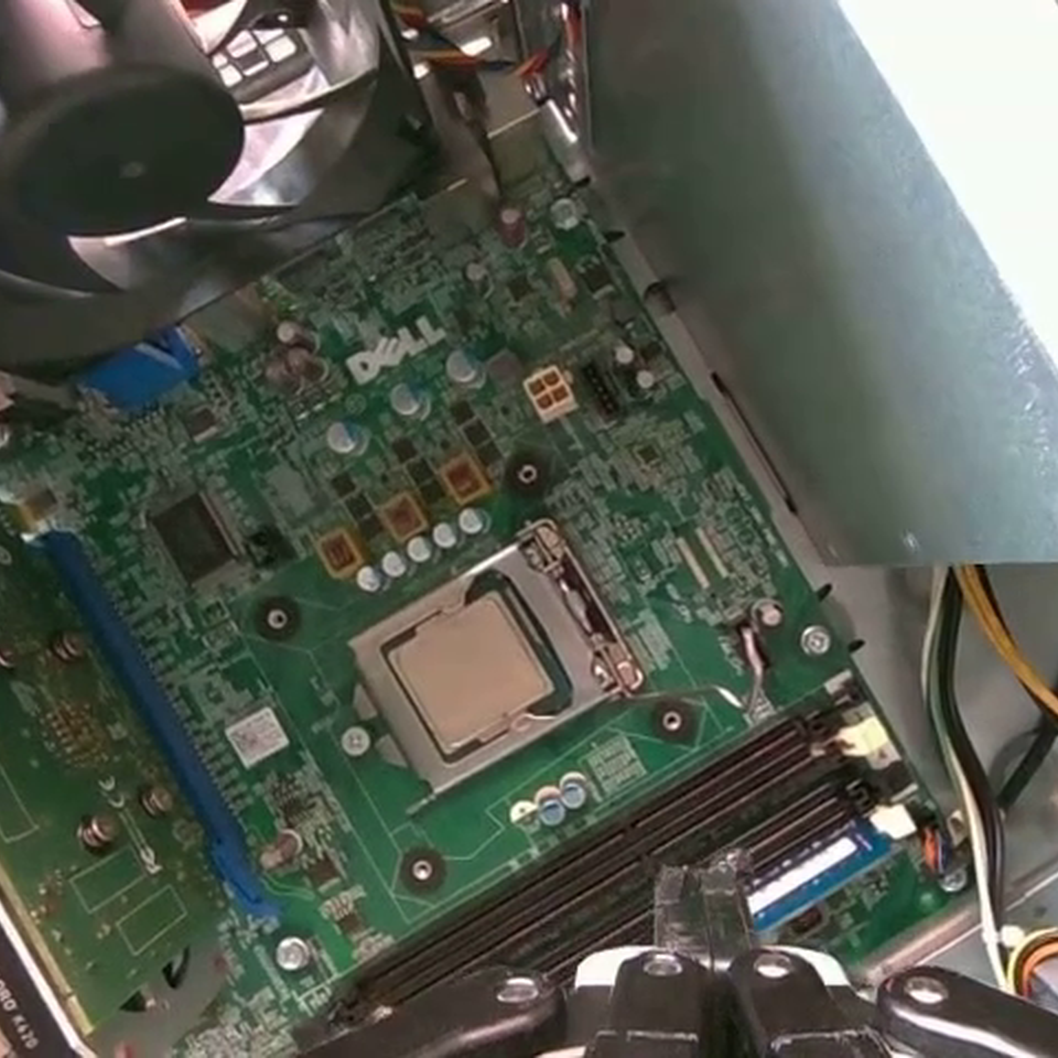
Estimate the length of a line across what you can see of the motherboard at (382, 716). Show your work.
Actual size ≈ 18.1 cm
Endpoints: (30, 914), (768, 502)
Apparent size = sqrt((768 - 30)^2 + (914 - 502)^2) = 845 px
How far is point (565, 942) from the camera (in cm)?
22.3
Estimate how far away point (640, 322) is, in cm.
23.4
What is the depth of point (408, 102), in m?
0.159
